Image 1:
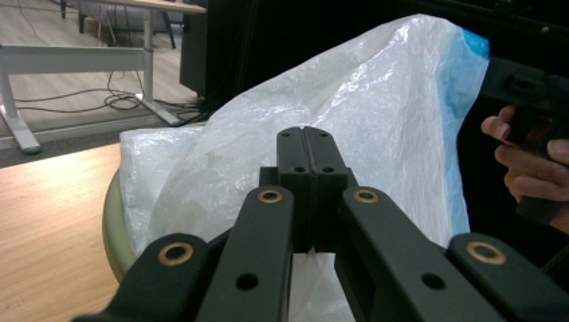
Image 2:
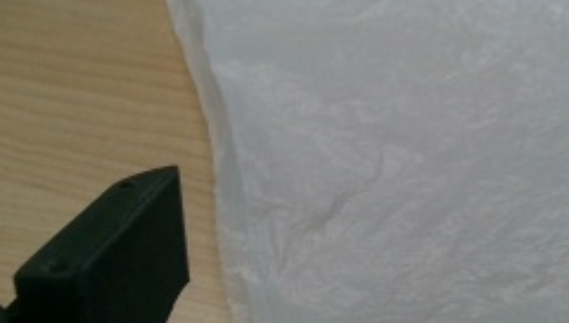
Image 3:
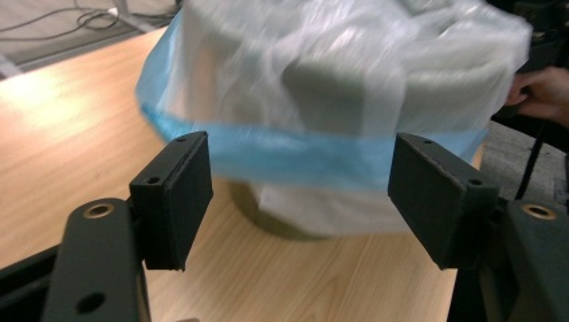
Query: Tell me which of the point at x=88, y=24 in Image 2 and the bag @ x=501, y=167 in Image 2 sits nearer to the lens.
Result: bag @ x=501, y=167 in Image 2
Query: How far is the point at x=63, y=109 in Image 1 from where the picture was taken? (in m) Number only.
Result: 1.76
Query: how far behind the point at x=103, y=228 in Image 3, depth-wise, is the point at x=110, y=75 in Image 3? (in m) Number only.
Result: 0.37
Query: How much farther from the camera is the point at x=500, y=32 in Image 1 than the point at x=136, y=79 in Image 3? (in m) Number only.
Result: 0.49
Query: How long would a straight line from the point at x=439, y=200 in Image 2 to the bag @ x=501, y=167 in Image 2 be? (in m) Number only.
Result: 0.03
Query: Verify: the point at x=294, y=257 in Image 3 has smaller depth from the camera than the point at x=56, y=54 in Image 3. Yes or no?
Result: Yes.
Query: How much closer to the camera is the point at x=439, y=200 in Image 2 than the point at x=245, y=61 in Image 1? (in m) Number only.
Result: 1.42
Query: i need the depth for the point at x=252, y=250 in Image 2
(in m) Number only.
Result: 0.17
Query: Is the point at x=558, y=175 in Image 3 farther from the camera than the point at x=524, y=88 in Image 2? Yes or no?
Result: Yes.
